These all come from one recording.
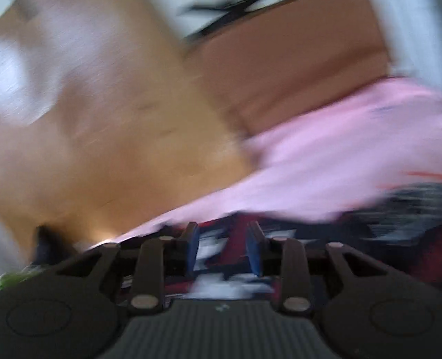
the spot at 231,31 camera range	11.3 inches
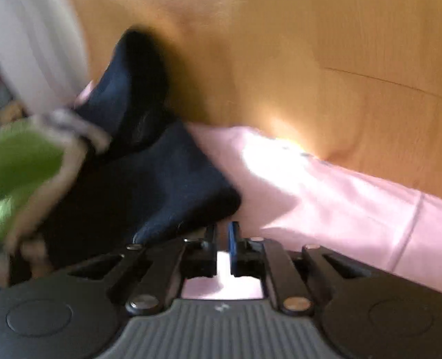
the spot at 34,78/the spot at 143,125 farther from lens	the spot at 34,78
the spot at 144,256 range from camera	3.2 inches
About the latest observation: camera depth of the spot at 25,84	20.2 inches
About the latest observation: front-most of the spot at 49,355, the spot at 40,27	the spot at 49,355
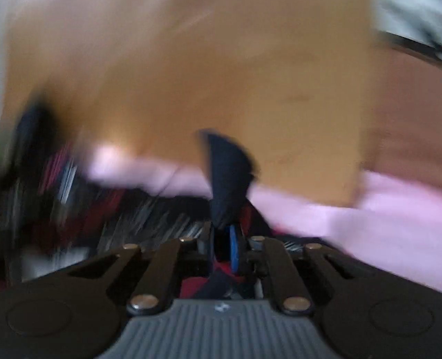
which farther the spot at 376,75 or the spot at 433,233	the spot at 433,233
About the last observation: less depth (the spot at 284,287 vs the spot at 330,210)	the spot at 284,287
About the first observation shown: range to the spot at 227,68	12.3 inches
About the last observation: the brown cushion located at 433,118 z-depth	8.0 inches
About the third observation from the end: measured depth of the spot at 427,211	6.3 inches
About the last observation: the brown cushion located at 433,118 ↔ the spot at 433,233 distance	5.9 inches
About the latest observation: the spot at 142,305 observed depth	2.2 inches
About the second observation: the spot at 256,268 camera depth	3.7 inches
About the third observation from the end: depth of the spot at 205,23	11.4 inches
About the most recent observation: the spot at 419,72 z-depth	7.6 inches
